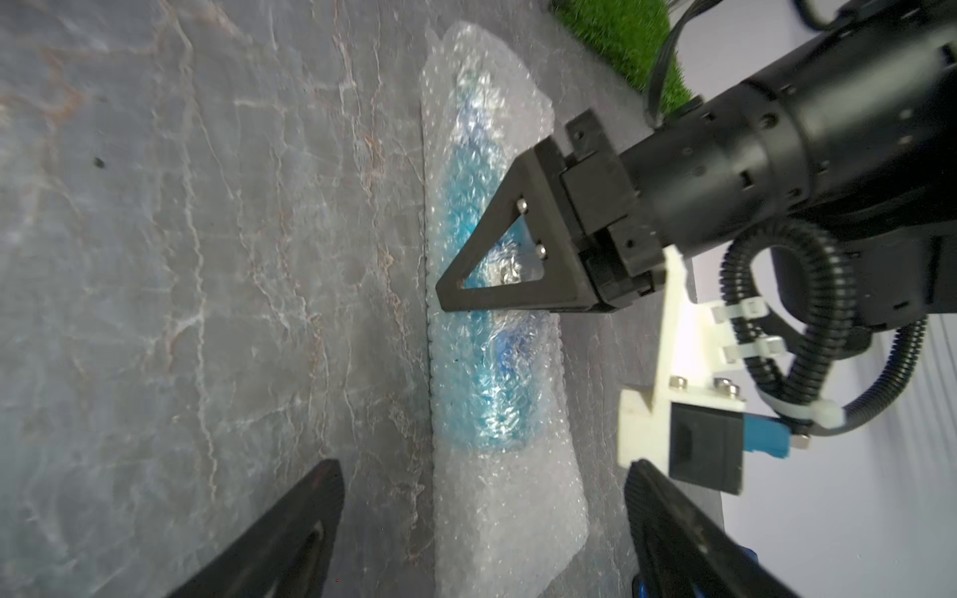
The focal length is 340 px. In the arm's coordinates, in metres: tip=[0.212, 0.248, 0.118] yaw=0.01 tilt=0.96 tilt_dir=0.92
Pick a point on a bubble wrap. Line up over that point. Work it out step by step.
Bubble wrap: pixel (510, 497)
Where the gripper would land: (346, 436)
Offset right in the picture ≈ 0.069 m
Offset up in the picture ≈ -0.028 m
Picture right, in the arm's axes = (cos(yaw), sin(yaw)) = (cos(0.01), sin(0.01)) = (1.000, 0.010)
Picture up, in the arm's axes = (-sin(yaw), cos(yaw)) = (-0.010, 1.000)
Move = offset right * picture right + offset up * picture up = 0.069 * (1.000, 0.010) + (-0.028) * (-0.010, 1.000) = (0.069, -0.027) m
New position = tip + move = (0.212, 0.248) + (0.069, -0.027) = (0.281, 0.221) m
Length of the move = sqrt(0.069^2 + (-0.027)^2) = 0.074 m
Lined up before the move (within 0.02 m)? 0.074 >= 0.02, so no
